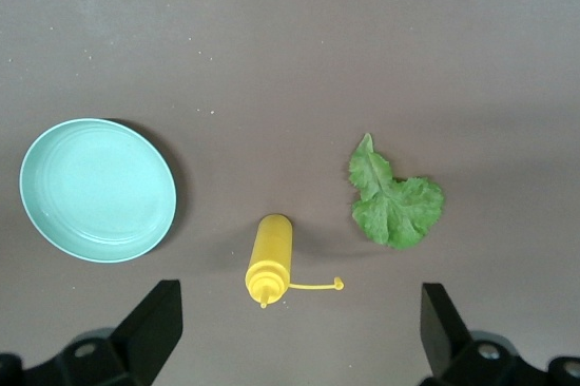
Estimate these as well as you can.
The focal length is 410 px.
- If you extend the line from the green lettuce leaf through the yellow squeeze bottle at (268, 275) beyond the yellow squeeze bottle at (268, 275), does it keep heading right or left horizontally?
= left
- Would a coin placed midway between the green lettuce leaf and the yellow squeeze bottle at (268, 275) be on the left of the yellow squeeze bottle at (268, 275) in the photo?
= no
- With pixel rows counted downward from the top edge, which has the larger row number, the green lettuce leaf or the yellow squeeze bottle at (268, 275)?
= the yellow squeeze bottle
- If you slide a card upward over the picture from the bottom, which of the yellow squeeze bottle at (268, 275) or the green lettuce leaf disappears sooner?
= the yellow squeeze bottle
